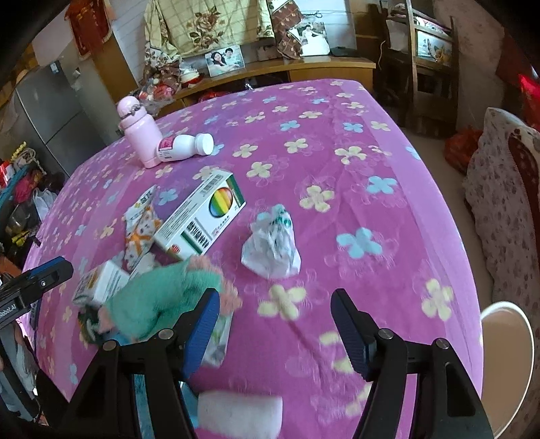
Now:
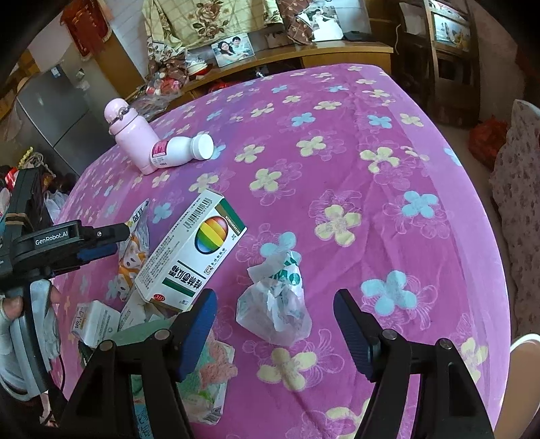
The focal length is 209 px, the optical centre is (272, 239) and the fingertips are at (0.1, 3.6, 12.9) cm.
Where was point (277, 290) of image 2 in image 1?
[274, 235]
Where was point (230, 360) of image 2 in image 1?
[235, 293]
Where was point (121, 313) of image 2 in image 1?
[130, 276]
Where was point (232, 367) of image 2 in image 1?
[238, 299]
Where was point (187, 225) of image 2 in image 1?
[203, 192]
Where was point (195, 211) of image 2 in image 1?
[209, 183]
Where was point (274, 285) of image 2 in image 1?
[272, 230]
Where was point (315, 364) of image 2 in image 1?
[305, 296]
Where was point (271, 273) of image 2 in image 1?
[270, 221]
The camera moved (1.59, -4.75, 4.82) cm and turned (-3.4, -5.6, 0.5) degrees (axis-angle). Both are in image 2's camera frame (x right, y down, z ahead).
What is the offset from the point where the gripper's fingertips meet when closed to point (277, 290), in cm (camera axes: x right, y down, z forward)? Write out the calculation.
Match in image 1: (274, 235)
Lens distortion: small
With the camera's turn undone = (274, 235) rotated by (3.4, 5.6, -0.5) degrees = (294, 222)
Shift in y = 222 - 290 = -68 px
Pixels from centre = 222 - 239 = -17 px
Depth = (focal length * move down - pixels from centre * move ahead) / shift = (209 * (-4.75) - (-17) * 4.82) / (-68) = (-992.75 - (-81.94)) / (-68) = -910.81 / (-68) = 13.4 cm
Right of the camera = (x - centre x) * depth / focal length = (277 - 272) * 13.4 / 209 = 0.3 cm
Down from the camera = (y - centre y) * depth / focal length = (290 - 239) * 13.4 / 209 = 3.3 cm
From the fingertips = (right, down, depth) - fingertips = (0.3, 3.3, 13.4) - (0.1, 3.6, 12.9) = (0.2, -0.3, 0.5) cm
If I closed now, would that point be between the fingertips? maybe
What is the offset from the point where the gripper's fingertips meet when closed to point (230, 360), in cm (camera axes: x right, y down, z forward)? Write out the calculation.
Match in image 1: (235, 293)
Lens distortion: too large to triangulate
Depth by eye: about 13.3 cm
Right of the camera: about -3.1 cm
Down from the camera: about 8.8 cm
From the fingertips = (right, down, depth) - fingertips = (-3.1, 8.8, 13.3) - (0.1, 3.6, 12.9) = (-3.2, 5.2, 0.4) cm
If I closed now, would that point be between the fingertips? no
